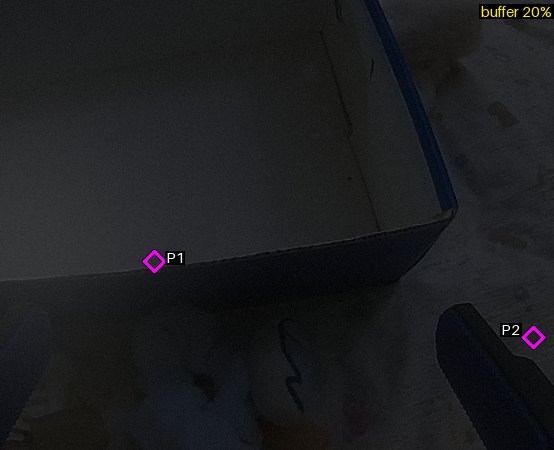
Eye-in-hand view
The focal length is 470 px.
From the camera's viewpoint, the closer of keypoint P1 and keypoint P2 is keypoint P2.
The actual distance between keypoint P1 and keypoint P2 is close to 24.6 cm.
